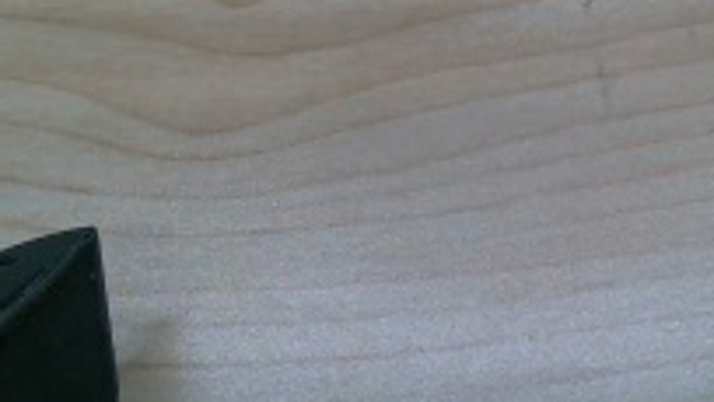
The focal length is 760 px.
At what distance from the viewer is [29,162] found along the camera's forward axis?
0.378 ft

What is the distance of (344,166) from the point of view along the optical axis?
111mm

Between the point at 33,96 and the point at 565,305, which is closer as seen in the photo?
the point at 565,305

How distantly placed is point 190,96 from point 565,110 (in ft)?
0.187

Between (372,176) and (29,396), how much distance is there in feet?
0.181

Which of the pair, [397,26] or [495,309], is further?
[397,26]

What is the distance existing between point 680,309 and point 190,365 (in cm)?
6.5

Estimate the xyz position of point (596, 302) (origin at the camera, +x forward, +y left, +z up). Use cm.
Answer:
(10.0, -3.2, -1.4)

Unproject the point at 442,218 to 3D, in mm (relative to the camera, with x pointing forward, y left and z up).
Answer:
(107, -12, -2)

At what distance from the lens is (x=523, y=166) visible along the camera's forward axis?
109 mm

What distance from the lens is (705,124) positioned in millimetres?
111

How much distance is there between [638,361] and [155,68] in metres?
0.084

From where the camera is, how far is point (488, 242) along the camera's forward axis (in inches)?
4.12

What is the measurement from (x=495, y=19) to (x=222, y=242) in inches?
2.20

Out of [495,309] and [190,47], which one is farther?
[190,47]

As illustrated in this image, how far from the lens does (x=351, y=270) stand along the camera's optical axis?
0.104 m

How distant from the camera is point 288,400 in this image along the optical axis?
0.097 meters

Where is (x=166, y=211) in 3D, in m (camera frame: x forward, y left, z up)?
(0.110, 0.027, -0.002)

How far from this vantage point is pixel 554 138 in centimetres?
11.1

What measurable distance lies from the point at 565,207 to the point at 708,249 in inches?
0.81

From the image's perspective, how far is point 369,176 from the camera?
0.111 m
